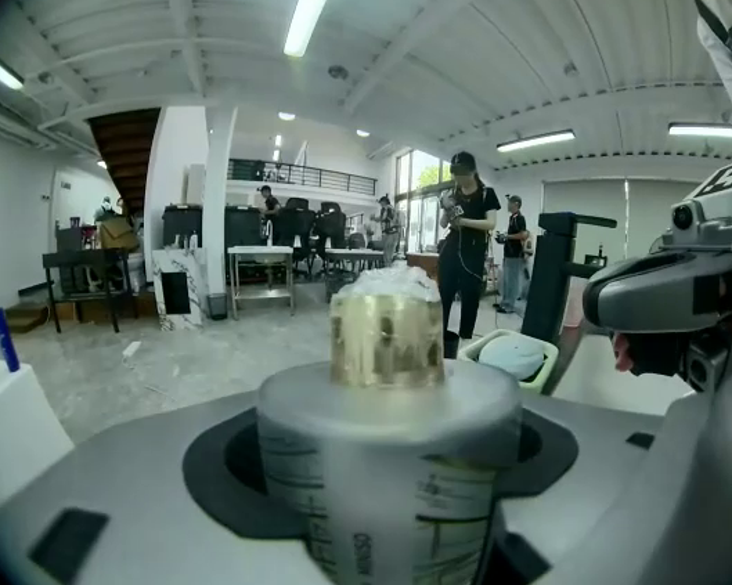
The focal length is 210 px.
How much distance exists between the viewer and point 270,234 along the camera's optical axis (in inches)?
104.33

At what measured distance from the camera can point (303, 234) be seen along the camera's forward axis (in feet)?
9.730

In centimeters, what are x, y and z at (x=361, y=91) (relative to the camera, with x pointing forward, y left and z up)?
(203.8, 11.3, 257.2)

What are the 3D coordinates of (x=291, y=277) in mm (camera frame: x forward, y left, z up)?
(2693, 986, 196)

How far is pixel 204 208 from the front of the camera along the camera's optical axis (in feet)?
7.076

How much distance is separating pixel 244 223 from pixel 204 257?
0.761 meters

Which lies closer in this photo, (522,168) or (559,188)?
(559,188)

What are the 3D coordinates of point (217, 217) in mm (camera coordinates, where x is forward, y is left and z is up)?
(2274, 1876, 913)

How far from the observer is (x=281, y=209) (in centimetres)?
273.8

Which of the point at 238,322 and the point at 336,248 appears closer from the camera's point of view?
the point at 238,322

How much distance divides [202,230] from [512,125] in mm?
4823

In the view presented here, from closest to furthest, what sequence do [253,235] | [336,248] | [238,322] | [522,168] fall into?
1. [238,322]
2. [253,235]
3. [336,248]
4. [522,168]

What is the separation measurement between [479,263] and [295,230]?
243.6 centimetres

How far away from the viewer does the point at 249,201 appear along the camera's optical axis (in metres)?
7.051

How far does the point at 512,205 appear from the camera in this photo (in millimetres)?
2849

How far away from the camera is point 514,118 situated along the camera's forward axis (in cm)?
214.2

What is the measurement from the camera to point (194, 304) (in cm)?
196.7

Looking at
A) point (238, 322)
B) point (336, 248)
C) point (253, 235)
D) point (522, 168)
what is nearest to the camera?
point (238, 322)

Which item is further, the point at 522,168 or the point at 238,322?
the point at 522,168

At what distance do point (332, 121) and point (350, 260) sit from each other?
220.4cm

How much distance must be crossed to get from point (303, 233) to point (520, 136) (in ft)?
13.691

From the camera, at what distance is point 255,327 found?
2.310 metres

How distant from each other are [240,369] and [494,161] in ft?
19.818
